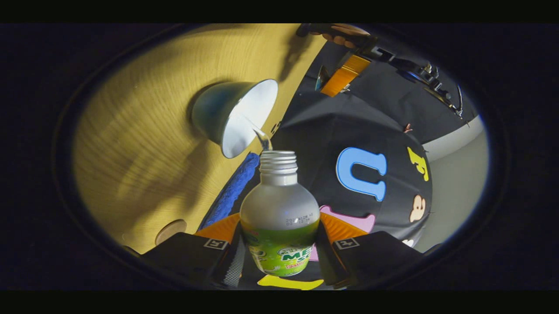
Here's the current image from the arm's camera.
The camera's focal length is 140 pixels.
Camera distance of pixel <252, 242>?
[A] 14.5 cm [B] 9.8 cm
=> B
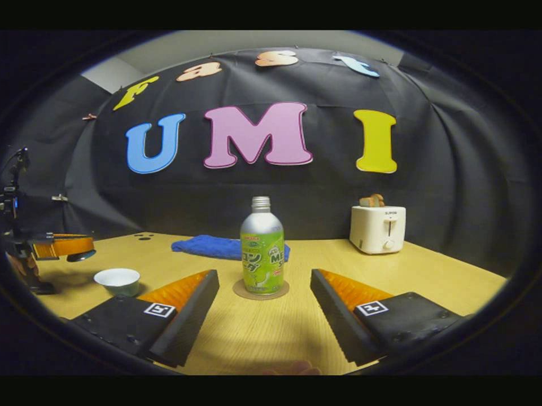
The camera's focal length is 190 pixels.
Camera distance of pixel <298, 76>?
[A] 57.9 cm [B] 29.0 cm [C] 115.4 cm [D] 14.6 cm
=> A
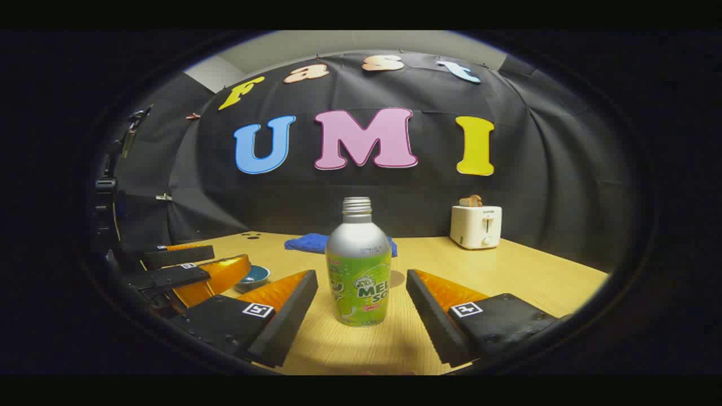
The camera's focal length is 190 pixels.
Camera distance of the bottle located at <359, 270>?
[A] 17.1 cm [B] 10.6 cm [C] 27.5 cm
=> A
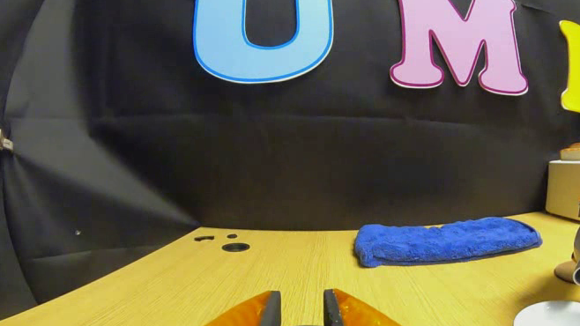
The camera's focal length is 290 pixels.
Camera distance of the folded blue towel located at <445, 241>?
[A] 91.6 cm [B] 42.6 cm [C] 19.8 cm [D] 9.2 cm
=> B
